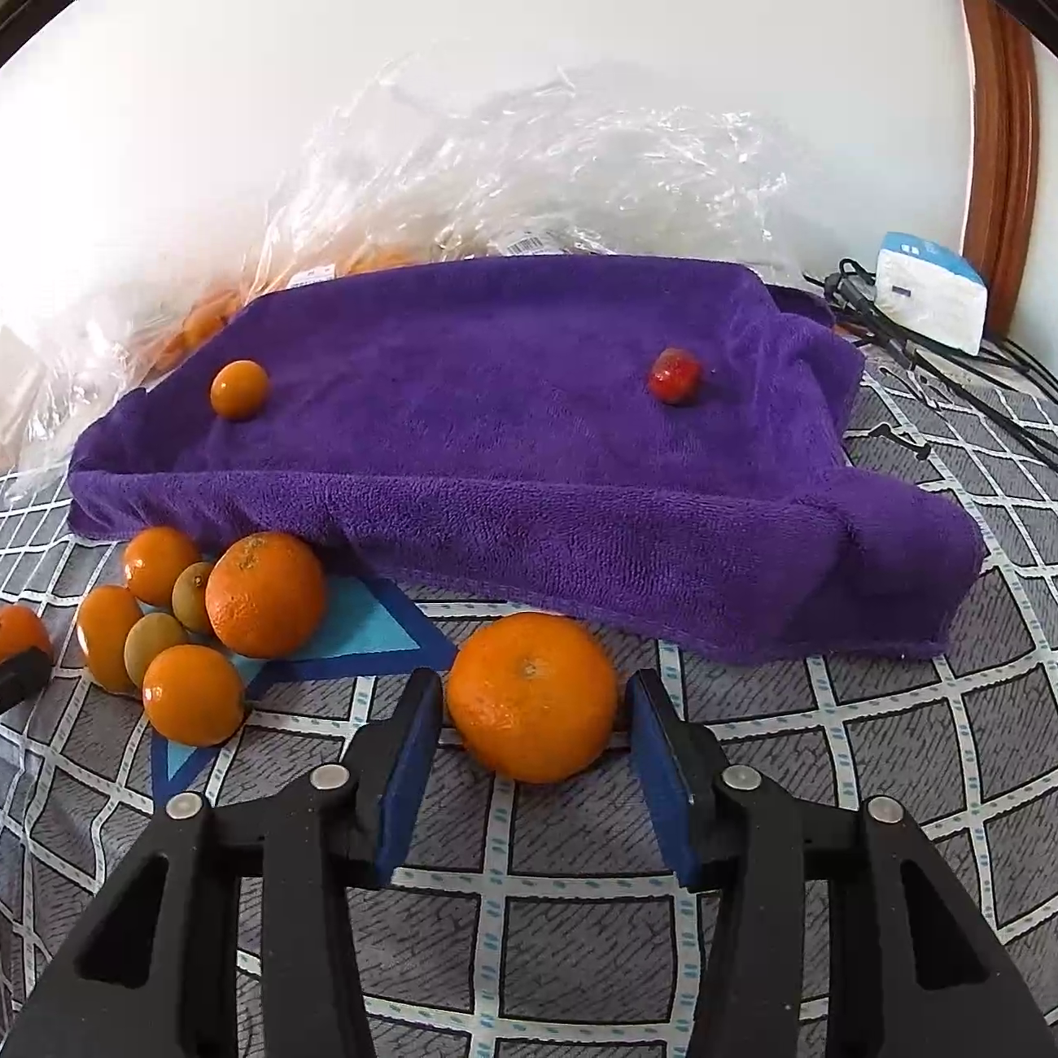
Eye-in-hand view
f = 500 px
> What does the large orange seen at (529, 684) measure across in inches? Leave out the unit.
1.4
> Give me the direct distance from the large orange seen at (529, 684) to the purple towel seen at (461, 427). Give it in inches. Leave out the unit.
5.1
